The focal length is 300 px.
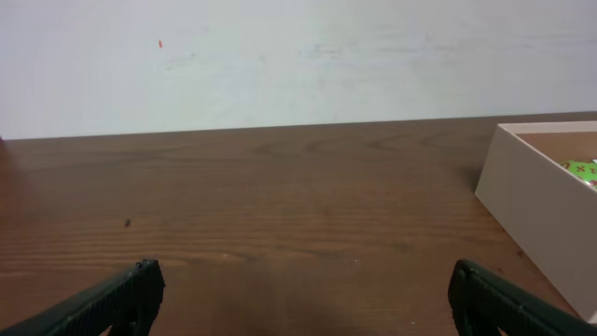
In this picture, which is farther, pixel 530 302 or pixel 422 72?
pixel 422 72

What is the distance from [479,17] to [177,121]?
0.597 metres

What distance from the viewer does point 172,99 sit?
583 millimetres

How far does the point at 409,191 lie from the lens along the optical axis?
0.418 metres

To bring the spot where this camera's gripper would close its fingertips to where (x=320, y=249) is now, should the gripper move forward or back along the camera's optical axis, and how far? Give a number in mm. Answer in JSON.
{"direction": "forward", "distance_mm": 238}

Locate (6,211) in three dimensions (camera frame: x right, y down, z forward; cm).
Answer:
(-40.1, 5.8, 40.8)

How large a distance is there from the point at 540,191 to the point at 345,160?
0.263 meters

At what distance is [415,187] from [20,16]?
2.264ft

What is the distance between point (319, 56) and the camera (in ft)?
1.821

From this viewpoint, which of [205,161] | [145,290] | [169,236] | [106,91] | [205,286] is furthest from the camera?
[106,91]

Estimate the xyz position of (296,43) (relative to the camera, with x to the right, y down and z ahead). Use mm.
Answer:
(-10, -224, 542)

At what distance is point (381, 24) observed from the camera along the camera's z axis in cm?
53.2

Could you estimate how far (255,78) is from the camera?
57.1 cm

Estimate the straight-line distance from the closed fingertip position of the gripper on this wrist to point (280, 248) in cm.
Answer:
24.7

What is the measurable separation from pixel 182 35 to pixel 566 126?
581mm

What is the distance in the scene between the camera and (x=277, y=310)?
27.2cm

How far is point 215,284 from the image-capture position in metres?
0.297

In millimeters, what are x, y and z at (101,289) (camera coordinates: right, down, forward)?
(-47, 29, 71)

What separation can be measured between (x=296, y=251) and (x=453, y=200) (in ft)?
0.734

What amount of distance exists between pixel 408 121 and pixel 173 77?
0.467m

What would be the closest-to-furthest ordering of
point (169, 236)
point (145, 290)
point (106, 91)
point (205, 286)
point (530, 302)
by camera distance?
1. point (530, 302)
2. point (145, 290)
3. point (205, 286)
4. point (169, 236)
5. point (106, 91)

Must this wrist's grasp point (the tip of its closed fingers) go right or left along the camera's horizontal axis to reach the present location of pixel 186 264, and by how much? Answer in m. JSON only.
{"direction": "left", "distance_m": 0.121}

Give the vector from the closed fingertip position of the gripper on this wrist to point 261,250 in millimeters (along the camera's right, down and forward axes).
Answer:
(-43, 57, 239)

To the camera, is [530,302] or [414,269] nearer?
[530,302]

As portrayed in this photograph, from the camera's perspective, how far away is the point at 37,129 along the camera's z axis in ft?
1.969

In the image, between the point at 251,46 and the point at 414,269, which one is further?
the point at 251,46

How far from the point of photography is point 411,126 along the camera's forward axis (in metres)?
0.601
